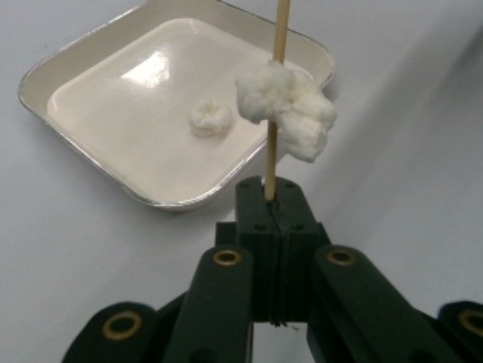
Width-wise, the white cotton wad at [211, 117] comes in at 0.023 m.
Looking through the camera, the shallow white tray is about 0.217 m away.
